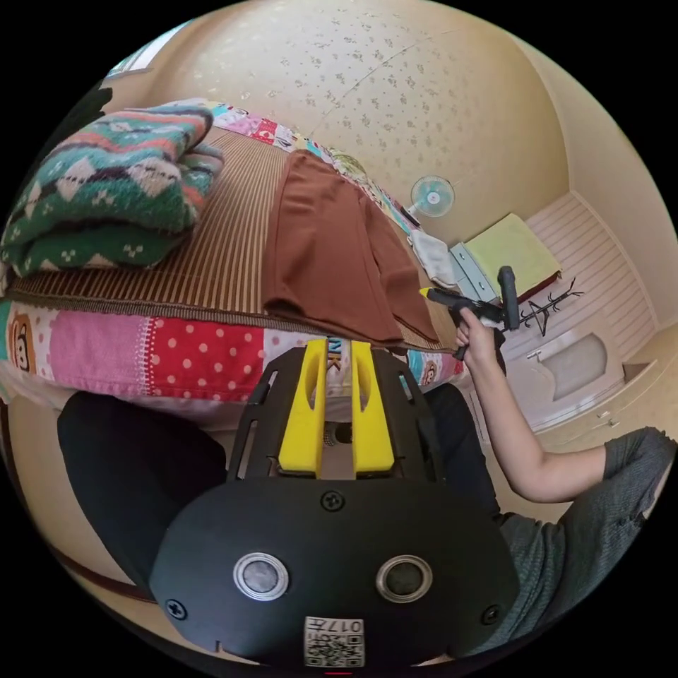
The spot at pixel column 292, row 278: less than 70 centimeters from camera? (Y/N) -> Y
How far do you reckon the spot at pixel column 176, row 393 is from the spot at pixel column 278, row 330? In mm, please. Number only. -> 144
